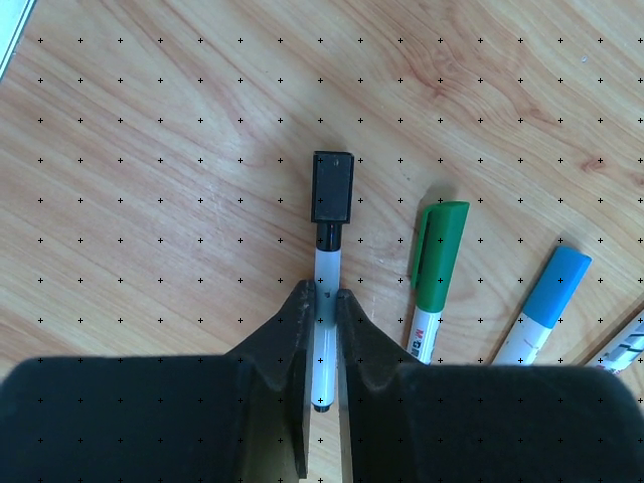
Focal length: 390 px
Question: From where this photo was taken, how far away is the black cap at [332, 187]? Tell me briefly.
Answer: It's about 0.124 m away.

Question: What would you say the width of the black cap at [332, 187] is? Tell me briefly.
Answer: I'd say 0.012 m.

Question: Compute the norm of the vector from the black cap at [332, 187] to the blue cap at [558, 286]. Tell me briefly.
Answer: Somewhere around 0.096 m.

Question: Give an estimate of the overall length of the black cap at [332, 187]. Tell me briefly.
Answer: 0.022 m, roughly.

